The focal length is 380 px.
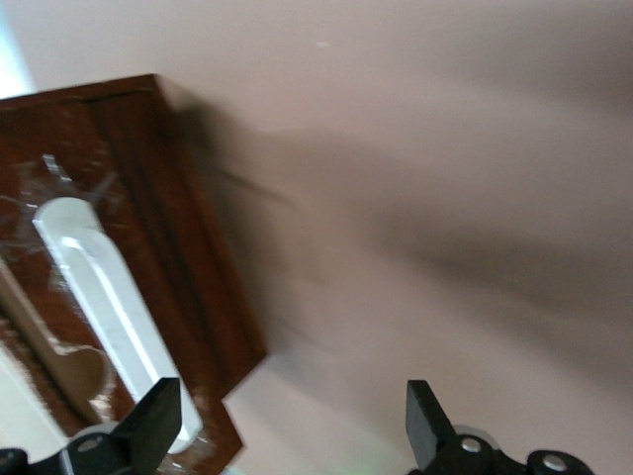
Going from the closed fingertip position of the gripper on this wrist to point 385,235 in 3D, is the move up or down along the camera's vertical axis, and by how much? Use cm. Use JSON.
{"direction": "up", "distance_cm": 5.8}

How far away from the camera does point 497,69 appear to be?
0.637ft

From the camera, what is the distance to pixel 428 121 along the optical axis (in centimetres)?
22.9

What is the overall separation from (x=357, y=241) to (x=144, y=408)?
219 mm

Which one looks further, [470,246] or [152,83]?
[152,83]

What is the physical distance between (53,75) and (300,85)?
1.387 feet

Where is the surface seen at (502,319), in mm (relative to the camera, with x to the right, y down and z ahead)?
(127, 53, 265)

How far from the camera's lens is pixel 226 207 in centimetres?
40.5

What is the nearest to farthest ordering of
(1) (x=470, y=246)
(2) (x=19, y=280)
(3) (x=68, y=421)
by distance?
(1) (x=470, y=246), (2) (x=19, y=280), (3) (x=68, y=421)

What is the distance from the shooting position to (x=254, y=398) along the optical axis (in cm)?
63.9

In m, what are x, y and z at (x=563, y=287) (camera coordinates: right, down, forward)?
(0.146, 0.027, 0.228)

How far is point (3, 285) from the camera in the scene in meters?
0.276

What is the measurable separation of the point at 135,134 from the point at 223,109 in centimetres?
7.8

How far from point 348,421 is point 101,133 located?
1.349 ft

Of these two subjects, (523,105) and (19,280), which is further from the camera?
(19,280)

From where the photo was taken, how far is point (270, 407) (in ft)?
2.011

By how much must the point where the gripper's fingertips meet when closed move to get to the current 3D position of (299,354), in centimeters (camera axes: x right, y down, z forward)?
(-1.2, 8.4, 30.4)

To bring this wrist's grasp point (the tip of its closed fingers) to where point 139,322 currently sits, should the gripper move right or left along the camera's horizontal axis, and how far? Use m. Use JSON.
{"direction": "left", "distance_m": 0.130}

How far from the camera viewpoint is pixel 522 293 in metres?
0.246

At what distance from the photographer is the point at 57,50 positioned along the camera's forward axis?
466 millimetres

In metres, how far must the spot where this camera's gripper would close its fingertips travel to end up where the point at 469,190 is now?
0.152

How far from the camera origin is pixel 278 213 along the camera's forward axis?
1.176 ft

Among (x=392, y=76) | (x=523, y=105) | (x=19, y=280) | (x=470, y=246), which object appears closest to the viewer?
(x=523, y=105)

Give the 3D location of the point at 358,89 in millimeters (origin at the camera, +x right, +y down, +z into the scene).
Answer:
(25, -99, 247)

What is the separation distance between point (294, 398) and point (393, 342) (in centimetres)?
25.0

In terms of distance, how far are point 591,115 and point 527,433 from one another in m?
0.248

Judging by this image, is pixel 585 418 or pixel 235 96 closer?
pixel 585 418
